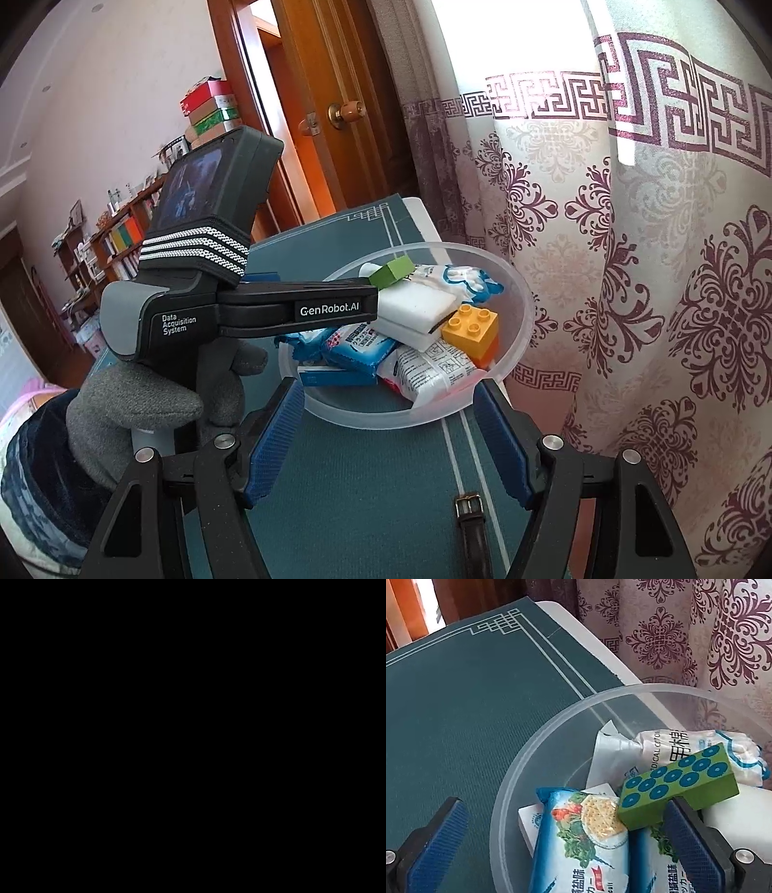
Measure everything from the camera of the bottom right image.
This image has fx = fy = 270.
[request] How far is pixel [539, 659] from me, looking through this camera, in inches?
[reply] approx. 12.2 inches
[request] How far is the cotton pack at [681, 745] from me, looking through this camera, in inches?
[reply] approx. 6.4 inches
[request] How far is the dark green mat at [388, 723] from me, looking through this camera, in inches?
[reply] approx. 10.2 inches
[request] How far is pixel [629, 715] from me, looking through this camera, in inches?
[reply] approx. 8.6 inches
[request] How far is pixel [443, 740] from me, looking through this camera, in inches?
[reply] approx. 9.4 inches
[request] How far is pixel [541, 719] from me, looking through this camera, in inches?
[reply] approx. 9.8 inches
